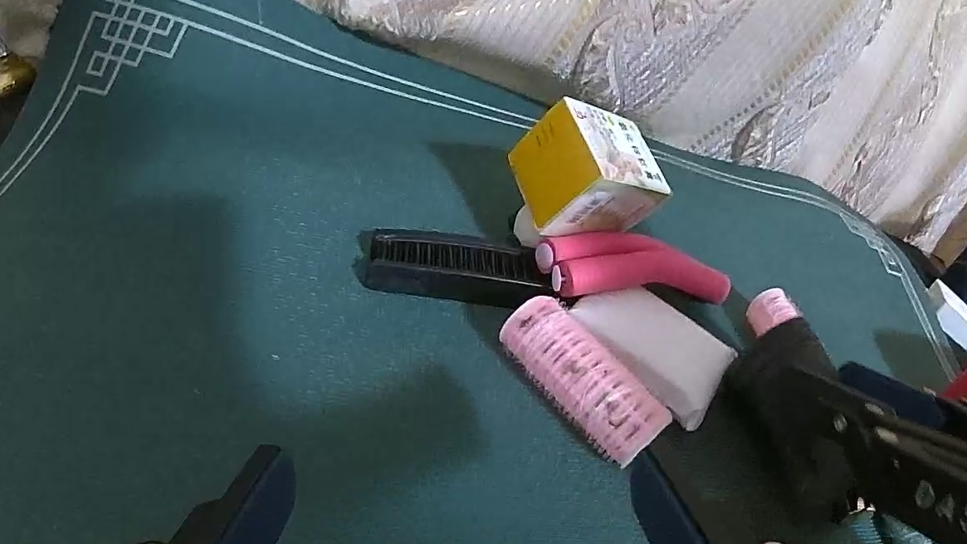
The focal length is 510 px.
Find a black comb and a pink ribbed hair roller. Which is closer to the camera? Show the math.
Black comb: pixel (409, 262), depth ≈ 21.2 cm
Pink ribbed hair roller: pixel (561, 356), depth ≈ 17.8 cm
Compare the depths: 17.8 < 21.2
Answer: pink ribbed hair roller
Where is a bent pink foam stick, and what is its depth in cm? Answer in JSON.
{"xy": [667, 266], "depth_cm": 22.8}
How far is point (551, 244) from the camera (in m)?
0.212
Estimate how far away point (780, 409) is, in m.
0.168
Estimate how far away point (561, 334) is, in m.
0.183
